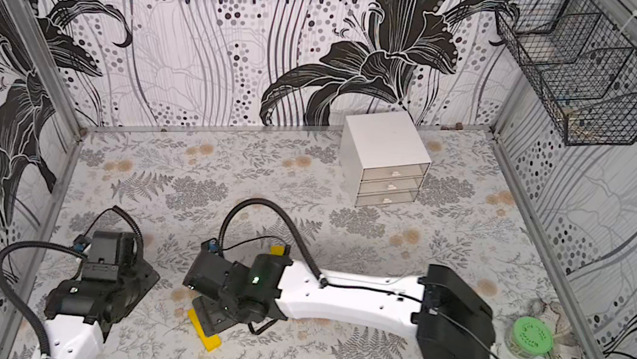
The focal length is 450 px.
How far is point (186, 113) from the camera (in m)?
1.24
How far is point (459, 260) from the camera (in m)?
0.98
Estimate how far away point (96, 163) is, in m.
1.16
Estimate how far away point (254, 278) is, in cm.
60.1
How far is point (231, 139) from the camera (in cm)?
121.2
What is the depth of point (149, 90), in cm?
118.1
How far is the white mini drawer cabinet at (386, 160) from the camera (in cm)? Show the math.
Actual span: about 21.7 cm
Edges: (385, 114), (388, 205)
Span in the image = sqrt((388 - 385)^2 + (205 - 114)^2) = 91 px
Depth = focal length * actual span / span in the image = 450 * 21.7 / 91 = 107.3 cm
